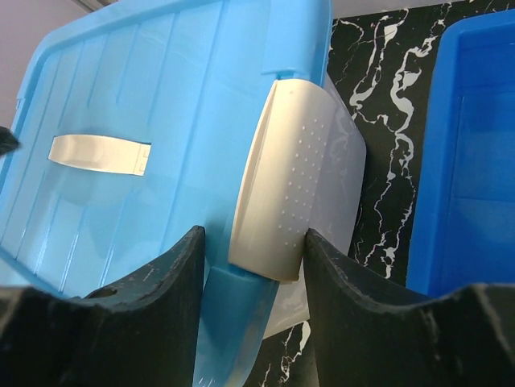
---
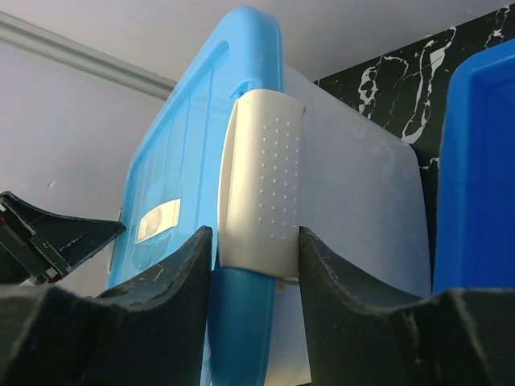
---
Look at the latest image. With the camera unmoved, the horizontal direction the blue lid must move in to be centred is left.
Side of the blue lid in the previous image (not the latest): left.
